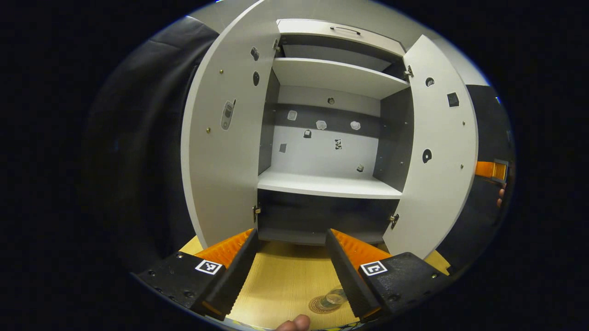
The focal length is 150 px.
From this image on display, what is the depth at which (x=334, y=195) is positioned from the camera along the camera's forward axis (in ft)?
1.243

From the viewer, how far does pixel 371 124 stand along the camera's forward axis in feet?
1.967

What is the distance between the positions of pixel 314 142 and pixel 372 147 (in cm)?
28.4

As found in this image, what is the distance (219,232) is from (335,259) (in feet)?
0.605

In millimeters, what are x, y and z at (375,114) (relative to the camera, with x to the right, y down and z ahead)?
(390, -290, 588)

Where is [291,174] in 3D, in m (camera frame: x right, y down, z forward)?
(-0.010, 0.028, 0.570)

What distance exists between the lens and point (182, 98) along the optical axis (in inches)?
18.63

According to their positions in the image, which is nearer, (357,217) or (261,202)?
(261,202)

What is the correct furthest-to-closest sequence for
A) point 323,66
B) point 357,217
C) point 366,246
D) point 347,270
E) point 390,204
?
point 357,217
point 390,204
point 323,66
point 366,246
point 347,270

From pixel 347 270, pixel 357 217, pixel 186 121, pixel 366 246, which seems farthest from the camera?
pixel 357 217

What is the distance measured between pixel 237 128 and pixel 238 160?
0.064m

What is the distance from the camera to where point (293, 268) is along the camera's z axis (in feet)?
1.295

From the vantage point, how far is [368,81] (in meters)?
0.406

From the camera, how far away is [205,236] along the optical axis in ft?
0.504

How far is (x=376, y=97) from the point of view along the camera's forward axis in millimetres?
546

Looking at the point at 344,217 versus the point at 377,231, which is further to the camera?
the point at 344,217

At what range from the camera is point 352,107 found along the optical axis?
59.0cm

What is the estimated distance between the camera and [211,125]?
0.514 feet

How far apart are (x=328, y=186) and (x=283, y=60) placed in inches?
18.87

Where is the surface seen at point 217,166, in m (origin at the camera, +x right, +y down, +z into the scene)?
(-0.108, -0.002, 0.186)

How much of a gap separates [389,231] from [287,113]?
26.18 inches

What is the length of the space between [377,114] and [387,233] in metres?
0.594

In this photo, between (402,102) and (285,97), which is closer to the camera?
(402,102)
